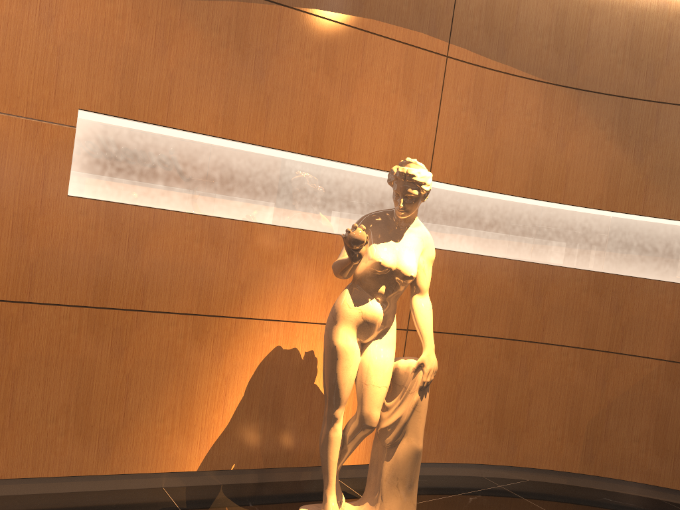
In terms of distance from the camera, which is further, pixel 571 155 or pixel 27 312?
pixel 571 155

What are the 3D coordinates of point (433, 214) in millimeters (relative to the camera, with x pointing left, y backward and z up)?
(-569, -3593, 249)

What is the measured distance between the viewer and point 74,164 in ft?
9.02

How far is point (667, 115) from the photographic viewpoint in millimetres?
3838

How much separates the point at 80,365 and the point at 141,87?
1368 millimetres

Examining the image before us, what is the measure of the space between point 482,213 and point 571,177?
663 mm

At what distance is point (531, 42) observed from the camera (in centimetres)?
373

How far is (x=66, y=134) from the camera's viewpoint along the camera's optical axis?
2718mm

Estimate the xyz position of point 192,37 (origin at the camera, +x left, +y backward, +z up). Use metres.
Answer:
(0.73, -2.91, 1.08)

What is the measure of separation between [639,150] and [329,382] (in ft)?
8.57

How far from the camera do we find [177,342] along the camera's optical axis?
3.01 metres

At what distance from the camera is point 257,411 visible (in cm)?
322

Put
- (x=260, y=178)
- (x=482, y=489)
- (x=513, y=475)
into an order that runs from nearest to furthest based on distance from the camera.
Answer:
(x=260, y=178) < (x=482, y=489) < (x=513, y=475)

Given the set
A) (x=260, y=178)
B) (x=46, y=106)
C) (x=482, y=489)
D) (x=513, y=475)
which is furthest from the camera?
(x=513, y=475)

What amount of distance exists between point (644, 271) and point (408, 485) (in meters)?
2.20

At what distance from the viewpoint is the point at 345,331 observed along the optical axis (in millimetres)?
2748

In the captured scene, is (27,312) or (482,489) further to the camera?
(482,489)

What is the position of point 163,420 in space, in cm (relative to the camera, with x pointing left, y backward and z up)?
(91, -302, -84)

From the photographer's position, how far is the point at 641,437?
153 inches

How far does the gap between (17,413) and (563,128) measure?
11.5 ft

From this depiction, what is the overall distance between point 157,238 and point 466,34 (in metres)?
2.20

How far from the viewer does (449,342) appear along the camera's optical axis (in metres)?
3.70

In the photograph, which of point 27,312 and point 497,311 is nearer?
point 27,312
